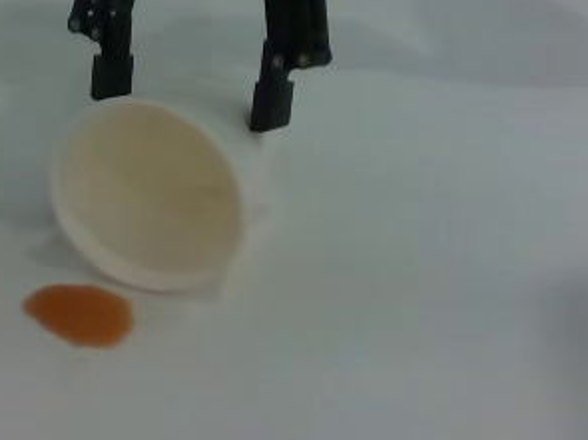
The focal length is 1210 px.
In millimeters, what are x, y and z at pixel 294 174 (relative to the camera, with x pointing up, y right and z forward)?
(19, 0, 511)

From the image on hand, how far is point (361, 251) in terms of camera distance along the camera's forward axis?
1.522 ft

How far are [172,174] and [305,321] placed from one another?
7.5 centimetres

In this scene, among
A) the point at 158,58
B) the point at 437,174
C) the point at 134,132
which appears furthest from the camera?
the point at 158,58

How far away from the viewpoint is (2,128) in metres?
0.526

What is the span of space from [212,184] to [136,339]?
0.073 metres

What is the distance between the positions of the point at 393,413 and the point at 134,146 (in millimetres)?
136

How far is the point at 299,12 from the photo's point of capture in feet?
1.607

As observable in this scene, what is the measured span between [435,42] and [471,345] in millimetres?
258

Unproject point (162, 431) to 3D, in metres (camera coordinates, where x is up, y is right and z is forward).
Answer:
(-0.064, -0.040, 0.368)

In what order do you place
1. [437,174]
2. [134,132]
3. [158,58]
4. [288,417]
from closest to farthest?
[288,417] → [134,132] → [437,174] → [158,58]

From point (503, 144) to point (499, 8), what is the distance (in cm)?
16.1

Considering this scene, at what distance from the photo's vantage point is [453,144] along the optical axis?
21.43 inches

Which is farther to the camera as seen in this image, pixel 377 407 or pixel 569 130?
pixel 569 130

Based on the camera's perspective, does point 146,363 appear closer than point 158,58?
Yes

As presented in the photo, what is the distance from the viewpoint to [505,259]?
0.466m

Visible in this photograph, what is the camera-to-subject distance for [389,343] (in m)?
0.417

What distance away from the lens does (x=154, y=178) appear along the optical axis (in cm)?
44.8

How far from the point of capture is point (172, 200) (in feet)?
1.480

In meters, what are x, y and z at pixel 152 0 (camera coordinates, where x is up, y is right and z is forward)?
(0.122, -0.078, 0.664)

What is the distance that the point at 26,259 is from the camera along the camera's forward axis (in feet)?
1.442

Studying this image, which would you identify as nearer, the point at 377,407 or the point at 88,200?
the point at 377,407

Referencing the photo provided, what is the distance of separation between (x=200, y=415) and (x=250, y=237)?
0.105 meters
